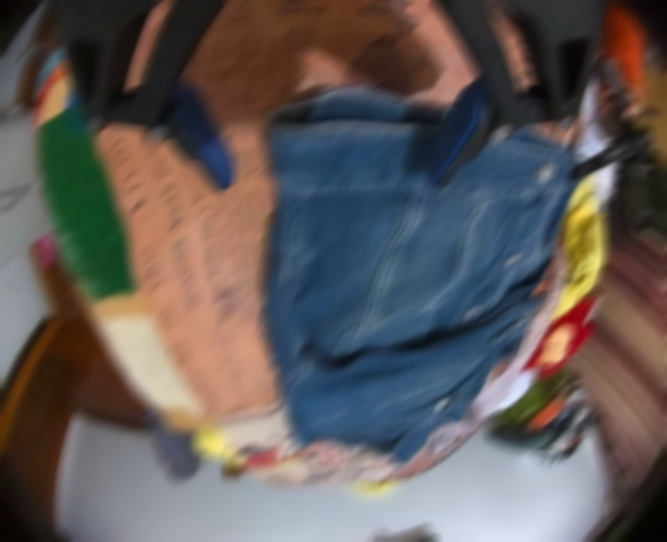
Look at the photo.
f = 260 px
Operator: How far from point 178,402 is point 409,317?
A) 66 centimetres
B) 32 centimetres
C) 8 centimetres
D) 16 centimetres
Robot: B
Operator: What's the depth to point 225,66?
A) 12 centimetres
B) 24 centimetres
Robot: A
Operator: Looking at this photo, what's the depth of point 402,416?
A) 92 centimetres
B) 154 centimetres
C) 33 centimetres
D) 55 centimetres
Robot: C
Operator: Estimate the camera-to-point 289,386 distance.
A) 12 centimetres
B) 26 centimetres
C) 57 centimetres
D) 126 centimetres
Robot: B
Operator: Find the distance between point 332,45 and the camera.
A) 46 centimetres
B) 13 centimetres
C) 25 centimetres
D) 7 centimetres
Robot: B
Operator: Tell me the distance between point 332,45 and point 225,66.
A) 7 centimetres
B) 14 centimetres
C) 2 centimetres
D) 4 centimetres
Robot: A
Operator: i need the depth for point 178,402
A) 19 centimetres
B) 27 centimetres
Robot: B
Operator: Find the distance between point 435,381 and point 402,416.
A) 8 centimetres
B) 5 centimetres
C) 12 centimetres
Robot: A
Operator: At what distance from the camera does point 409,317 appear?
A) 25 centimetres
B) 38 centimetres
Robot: A
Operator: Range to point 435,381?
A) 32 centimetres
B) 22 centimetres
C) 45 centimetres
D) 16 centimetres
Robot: A
